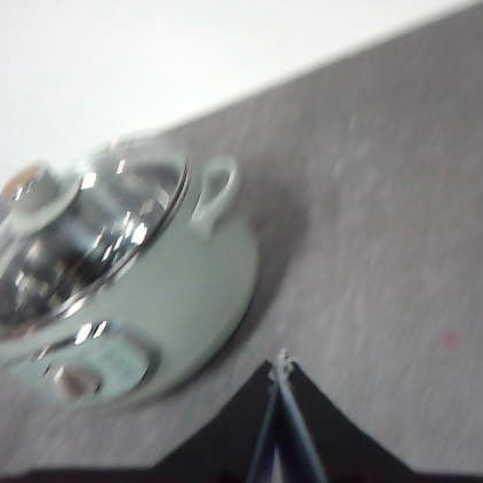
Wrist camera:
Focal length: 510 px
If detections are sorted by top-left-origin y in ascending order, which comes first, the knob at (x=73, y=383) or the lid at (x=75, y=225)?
The lid
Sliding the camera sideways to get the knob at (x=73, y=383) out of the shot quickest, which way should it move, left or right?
Right
